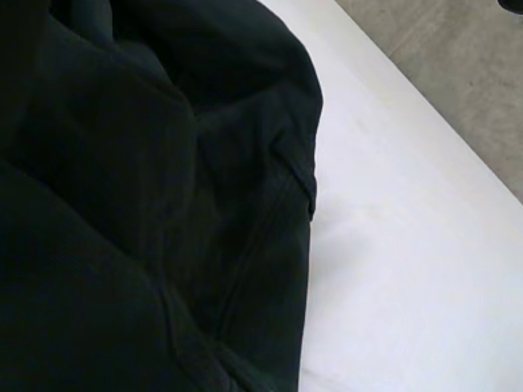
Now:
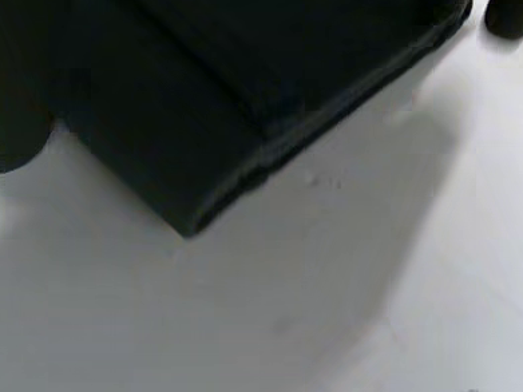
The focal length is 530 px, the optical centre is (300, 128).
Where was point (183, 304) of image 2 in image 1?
out of view
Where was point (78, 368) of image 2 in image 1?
out of view
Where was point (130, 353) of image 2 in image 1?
out of view
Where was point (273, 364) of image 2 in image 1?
out of view
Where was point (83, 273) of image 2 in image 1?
out of view
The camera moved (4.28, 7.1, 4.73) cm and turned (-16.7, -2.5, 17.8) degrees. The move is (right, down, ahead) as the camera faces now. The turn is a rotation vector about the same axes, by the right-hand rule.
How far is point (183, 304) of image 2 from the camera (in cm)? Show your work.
In image 1: out of view, so can't triangulate
Estimated depth ≈ 10.8 cm
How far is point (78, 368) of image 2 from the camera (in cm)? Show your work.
In image 1: out of view, so can't triangulate
Estimated depth ≈ 9.3 cm
